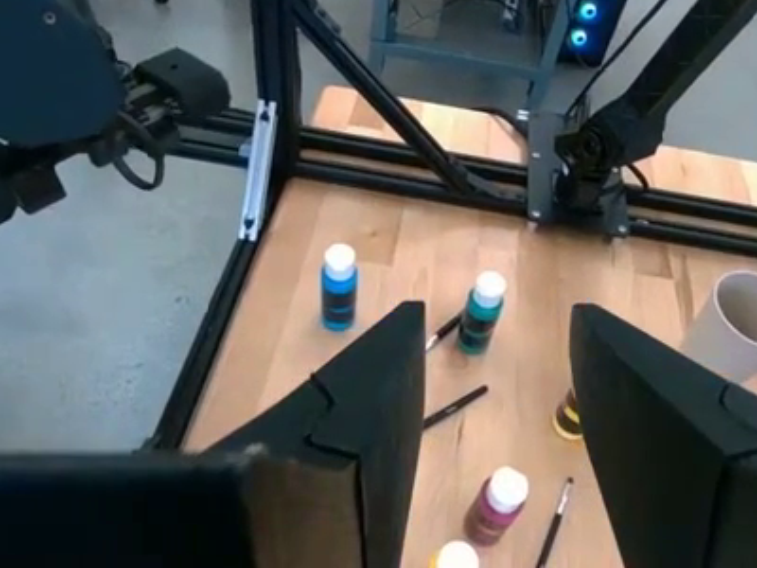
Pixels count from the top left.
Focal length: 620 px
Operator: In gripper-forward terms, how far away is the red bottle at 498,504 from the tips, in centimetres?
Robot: 24.6
